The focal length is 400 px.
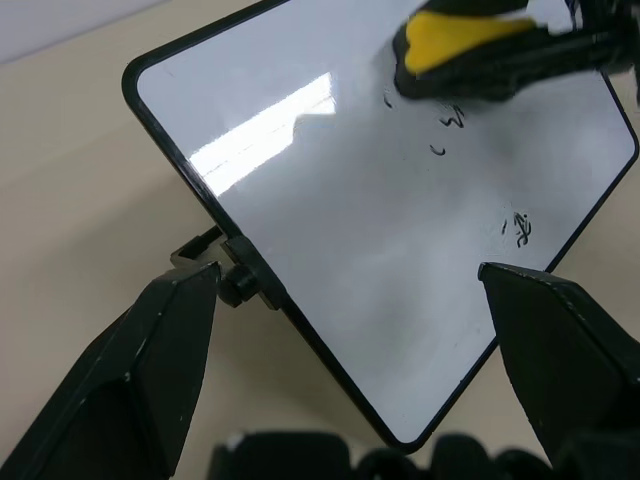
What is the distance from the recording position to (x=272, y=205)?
139 mm

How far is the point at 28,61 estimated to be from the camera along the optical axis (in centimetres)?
31.5

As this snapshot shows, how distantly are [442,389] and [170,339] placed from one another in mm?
126

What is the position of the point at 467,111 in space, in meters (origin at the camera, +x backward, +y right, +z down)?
(-0.185, 0.070, -0.062)

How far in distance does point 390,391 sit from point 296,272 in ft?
0.194

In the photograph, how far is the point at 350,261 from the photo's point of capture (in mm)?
149

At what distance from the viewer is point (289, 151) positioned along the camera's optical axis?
0.144 meters

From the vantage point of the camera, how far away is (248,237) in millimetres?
134

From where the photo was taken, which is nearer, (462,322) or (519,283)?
(519,283)

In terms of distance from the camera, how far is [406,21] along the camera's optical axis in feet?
0.569

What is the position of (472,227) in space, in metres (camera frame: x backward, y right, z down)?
(-0.178, 0.069, -0.006)

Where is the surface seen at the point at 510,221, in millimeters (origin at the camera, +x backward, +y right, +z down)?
(-188, 92, -10)

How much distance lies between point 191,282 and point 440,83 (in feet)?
0.436

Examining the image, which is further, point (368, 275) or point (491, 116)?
point (491, 116)

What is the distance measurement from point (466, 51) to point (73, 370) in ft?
0.554

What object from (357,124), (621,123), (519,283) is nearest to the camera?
(519,283)

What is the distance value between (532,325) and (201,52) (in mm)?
131

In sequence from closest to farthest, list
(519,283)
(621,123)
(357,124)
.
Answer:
1. (519,283)
2. (357,124)
3. (621,123)

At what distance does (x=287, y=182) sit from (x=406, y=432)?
0.346 feet

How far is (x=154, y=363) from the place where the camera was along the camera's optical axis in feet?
0.212

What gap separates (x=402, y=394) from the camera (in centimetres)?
15.2

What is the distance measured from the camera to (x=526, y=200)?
19.5 cm
